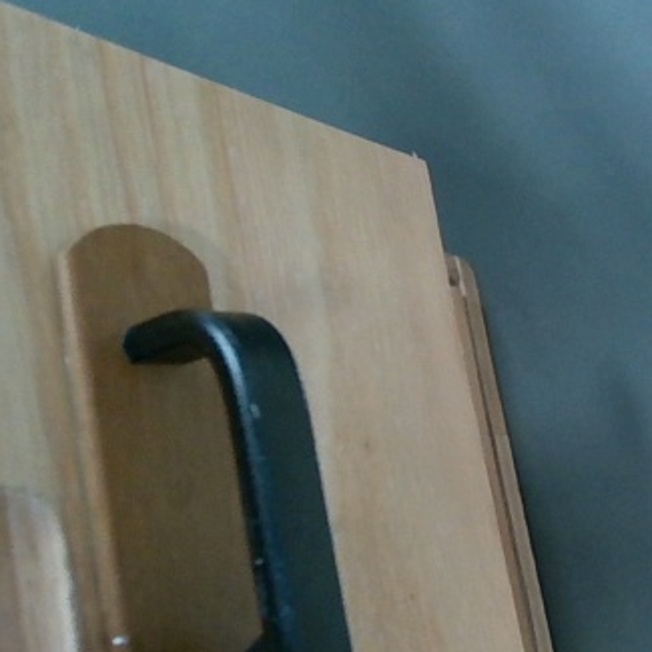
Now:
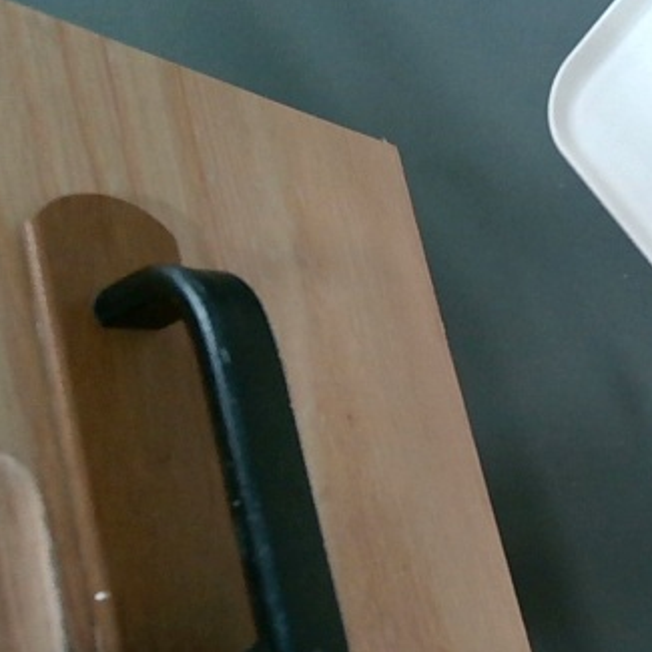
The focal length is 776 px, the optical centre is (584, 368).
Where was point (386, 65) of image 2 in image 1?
[510, 6]
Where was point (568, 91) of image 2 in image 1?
out of view
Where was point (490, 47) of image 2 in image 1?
out of view
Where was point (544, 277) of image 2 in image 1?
out of view
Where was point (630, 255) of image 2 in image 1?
out of view
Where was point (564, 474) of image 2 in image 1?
out of view
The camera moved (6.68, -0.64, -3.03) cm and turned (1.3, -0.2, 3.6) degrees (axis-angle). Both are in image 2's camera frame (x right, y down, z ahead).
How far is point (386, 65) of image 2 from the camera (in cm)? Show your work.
Same point in image 1: (510, 6)
Lens distortion: small
Corrected for the turn = (510, 6) rotated by (-1.3, 0.2, -3.6) degrees = (492, 33)
Disparity in x = 492 - 386 = 106 px
Pixels from centre = 492 - 584 = -92 px
Depth = (focal length × move right - pixels from centre × move ahead) / disparity = (776 × 6.68 - (-92) × (-3.03)) / 106 = (5183.68 - 278.76) / 106 = 4904.92 / 106 = 46.3 cm
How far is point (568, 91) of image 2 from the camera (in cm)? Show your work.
Same point in image 1: out of view, so can't triangulate
Depth ≈ 39.7 cm
